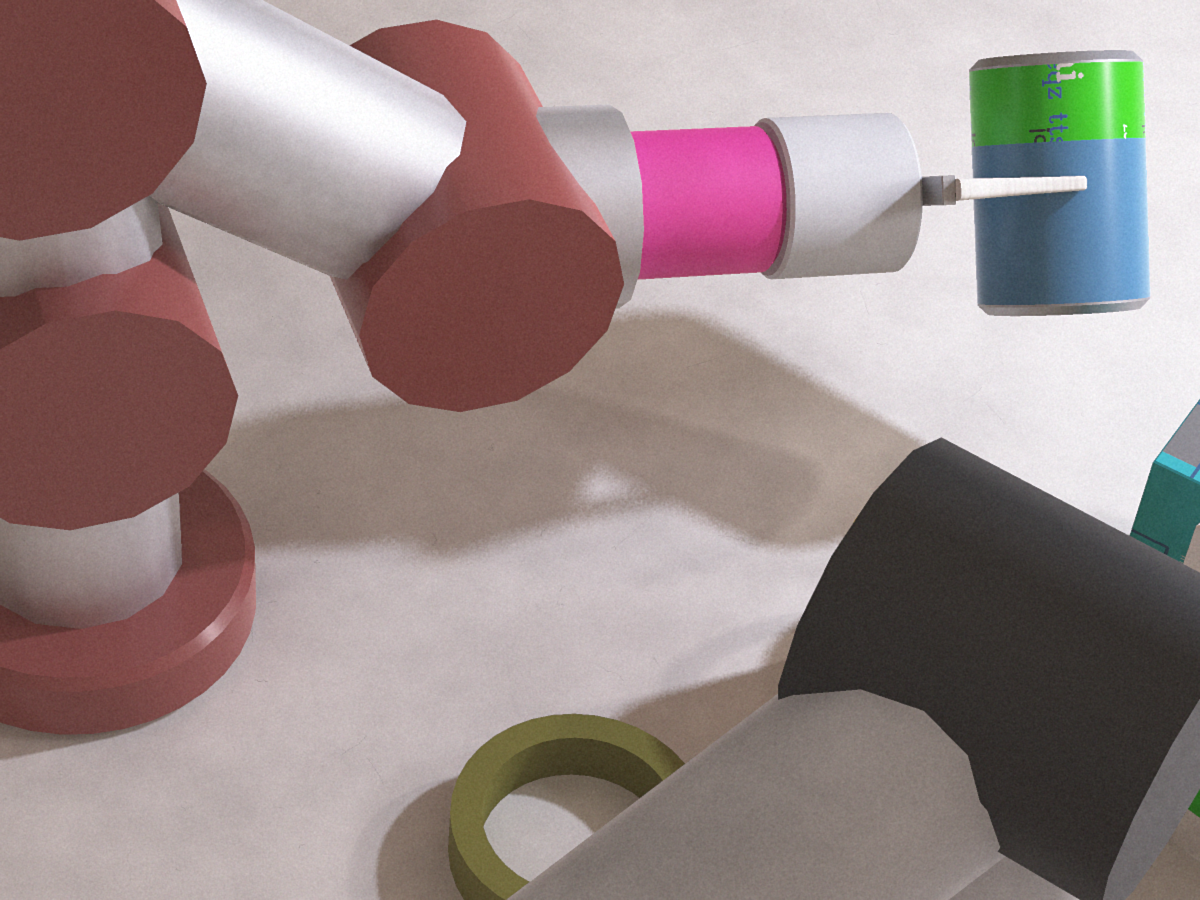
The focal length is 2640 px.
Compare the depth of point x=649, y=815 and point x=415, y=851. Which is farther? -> Point x=415, y=851
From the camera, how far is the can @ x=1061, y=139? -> 43.4 in
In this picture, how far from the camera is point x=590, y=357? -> 49.2 in
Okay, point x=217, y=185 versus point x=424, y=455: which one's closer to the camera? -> Point x=217, y=185
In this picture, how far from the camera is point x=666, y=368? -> 49.1 in
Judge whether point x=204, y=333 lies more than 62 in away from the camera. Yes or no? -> No
